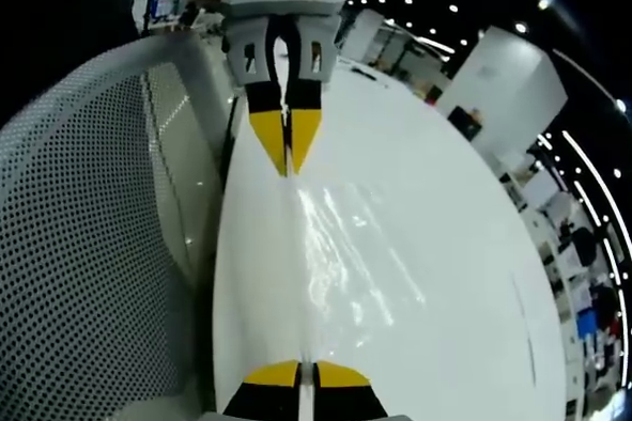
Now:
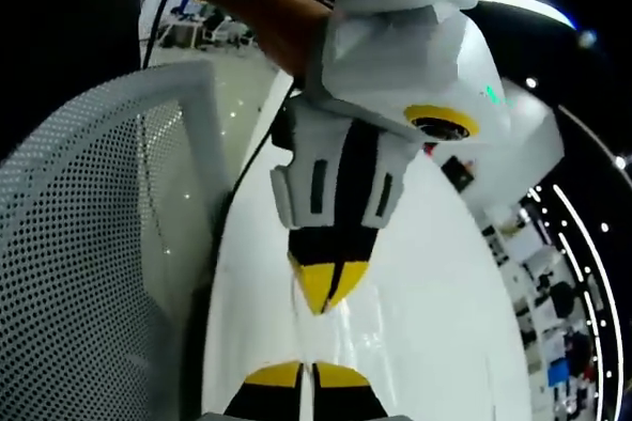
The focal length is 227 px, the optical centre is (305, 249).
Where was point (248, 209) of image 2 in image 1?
[250, 148]
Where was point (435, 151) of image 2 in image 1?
[439, 101]
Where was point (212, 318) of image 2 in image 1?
[220, 236]
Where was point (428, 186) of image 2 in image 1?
[434, 132]
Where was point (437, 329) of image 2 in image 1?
[460, 253]
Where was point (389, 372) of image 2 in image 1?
[414, 289]
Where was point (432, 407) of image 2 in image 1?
[467, 334]
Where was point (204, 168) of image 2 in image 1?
[203, 117]
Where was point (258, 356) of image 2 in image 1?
[268, 268]
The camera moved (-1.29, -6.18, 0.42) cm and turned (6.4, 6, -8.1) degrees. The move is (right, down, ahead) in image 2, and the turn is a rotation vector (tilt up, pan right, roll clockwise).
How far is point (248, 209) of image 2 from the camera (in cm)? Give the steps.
Same point in image 1: (250, 148)
Lens distortion: too large to triangulate
Estimated depth ≈ 26.2 cm
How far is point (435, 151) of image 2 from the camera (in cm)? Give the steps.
Same point in image 1: (439, 101)
Lens distortion: too large to triangulate
Estimated depth ≈ 215.2 cm
